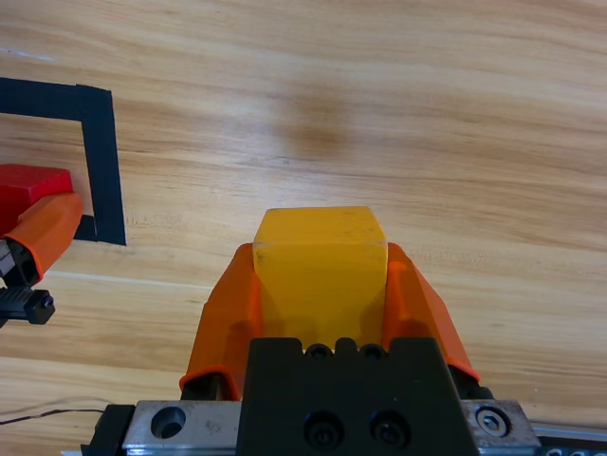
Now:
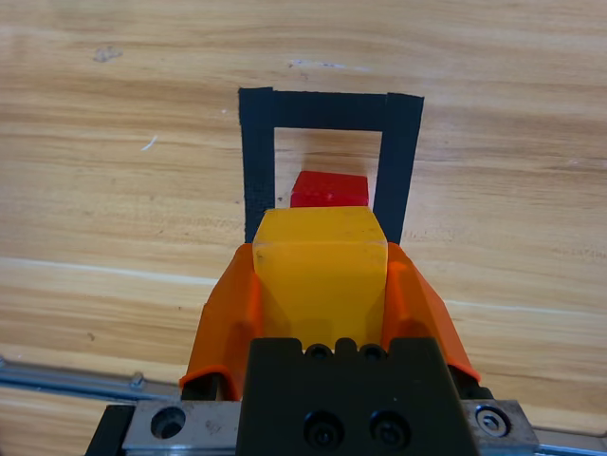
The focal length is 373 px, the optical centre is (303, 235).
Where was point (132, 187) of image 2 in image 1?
out of view
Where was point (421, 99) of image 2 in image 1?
[109, 92]
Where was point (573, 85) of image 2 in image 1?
[238, 90]
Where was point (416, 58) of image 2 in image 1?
[95, 53]
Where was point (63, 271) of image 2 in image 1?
out of view
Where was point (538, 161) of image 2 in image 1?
[227, 156]
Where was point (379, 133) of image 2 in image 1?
[79, 123]
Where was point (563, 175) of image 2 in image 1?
[252, 170]
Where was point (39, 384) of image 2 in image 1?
out of view
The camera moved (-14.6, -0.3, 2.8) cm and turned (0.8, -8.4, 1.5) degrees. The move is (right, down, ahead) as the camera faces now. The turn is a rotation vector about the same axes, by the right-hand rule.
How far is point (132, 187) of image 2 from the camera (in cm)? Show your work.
Same point in image 1: out of view, so can't triangulate
Depth ≈ 24.5 cm
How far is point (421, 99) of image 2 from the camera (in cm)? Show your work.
Same point in image 1: (109, 92)
Lens distortion: small
Corrected for the turn = (109, 92) rotated by (-0.8, 8.4, -1.5) degrees = (171, 111)
Shift in x = 171 − 421 = -250 px
Pixels from centre = 171 − 303 = -132 px
Depth = (focal length × move right − pixels from centre × move ahead) ÷ shift = (373 × (-14.6) − (-132) × 2.8) ÷ (-250) = (-5445.8 − (-369.6)) ÷ (-250) = -5076.2 ÷ (-250) = 20.3 cm
